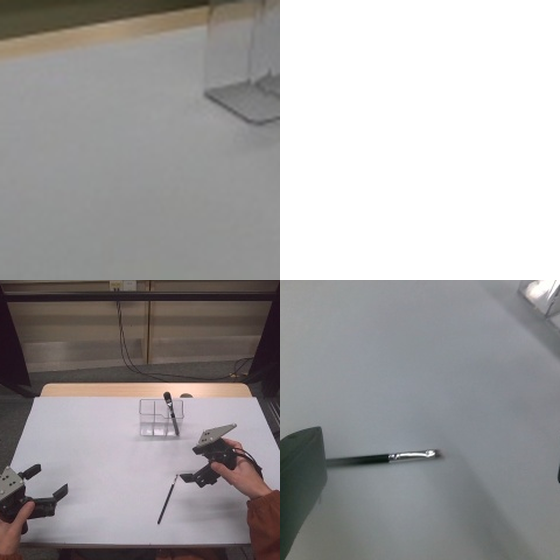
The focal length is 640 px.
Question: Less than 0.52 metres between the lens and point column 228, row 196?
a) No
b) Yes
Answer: b

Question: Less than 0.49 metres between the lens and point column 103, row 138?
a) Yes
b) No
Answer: a

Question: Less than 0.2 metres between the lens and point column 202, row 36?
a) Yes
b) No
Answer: b

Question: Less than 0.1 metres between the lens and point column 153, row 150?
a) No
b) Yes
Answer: a

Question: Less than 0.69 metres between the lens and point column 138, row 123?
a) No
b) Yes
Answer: b

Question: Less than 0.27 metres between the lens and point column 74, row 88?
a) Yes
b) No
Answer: b

